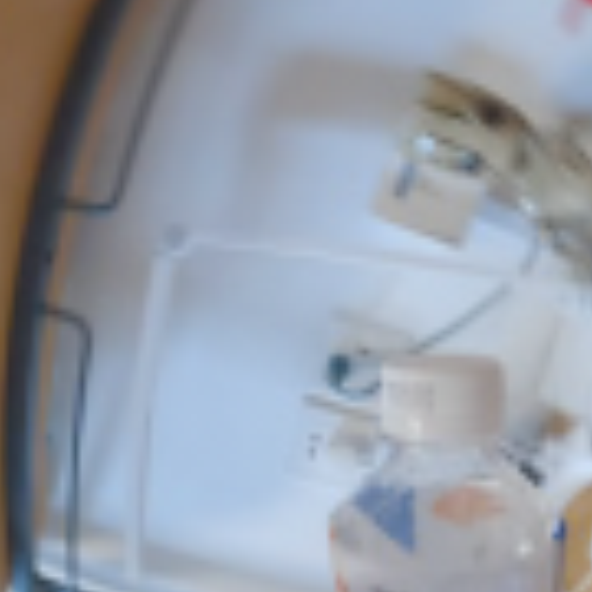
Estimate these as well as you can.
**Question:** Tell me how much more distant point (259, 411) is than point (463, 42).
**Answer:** 8.0 cm

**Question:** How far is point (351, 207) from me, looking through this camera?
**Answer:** 51.4 cm

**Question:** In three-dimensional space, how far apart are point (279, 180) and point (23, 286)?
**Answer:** 24.0 cm

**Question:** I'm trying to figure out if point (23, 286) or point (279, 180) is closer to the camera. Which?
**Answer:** Point (23, 286)

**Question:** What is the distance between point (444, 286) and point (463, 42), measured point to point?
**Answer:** 23.1 cm

